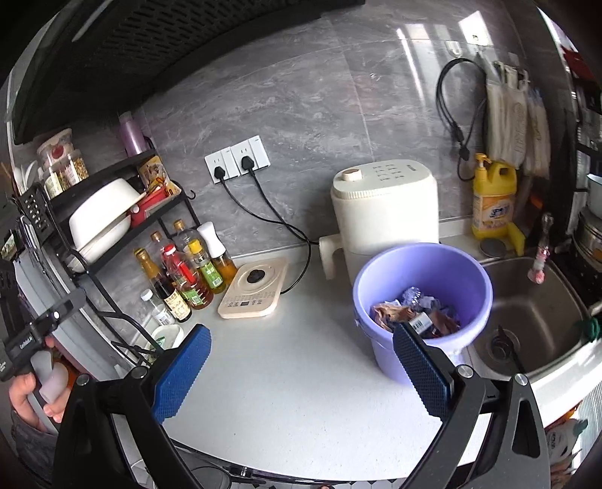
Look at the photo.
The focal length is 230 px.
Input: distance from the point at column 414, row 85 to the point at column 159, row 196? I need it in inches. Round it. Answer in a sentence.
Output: They're about 28 in apart.
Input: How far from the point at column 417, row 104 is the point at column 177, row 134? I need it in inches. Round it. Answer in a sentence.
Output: They're about 26 in apart.
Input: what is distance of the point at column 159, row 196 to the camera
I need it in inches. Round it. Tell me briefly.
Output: Somewhere near 21 in.
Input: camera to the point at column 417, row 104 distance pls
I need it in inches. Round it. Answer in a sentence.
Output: It's 16 in away.
